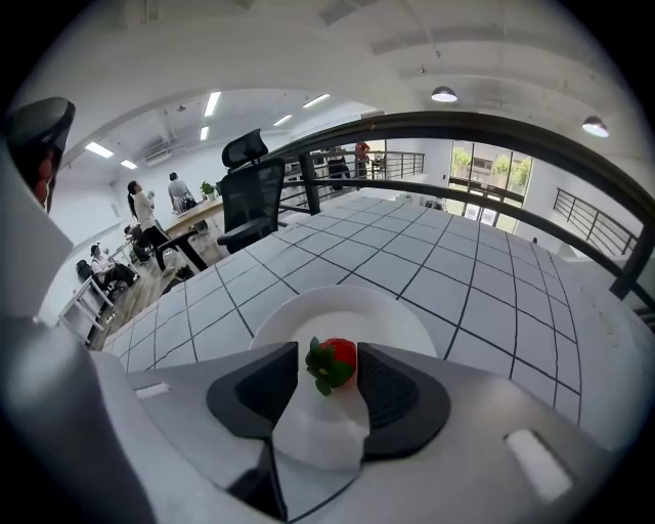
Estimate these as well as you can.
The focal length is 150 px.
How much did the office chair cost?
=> The photo can't show what the chair cost, so I can't tell.
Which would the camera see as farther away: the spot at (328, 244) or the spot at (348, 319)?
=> spot at (328, 244)
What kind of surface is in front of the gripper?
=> A white surface with dark grid lines
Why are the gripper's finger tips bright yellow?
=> The gripper's finger tips are black, not yellow.
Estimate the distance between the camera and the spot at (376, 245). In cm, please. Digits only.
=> 24.3
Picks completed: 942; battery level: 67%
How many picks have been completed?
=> 942 picks
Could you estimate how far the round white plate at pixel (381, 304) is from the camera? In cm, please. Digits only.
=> 14.2
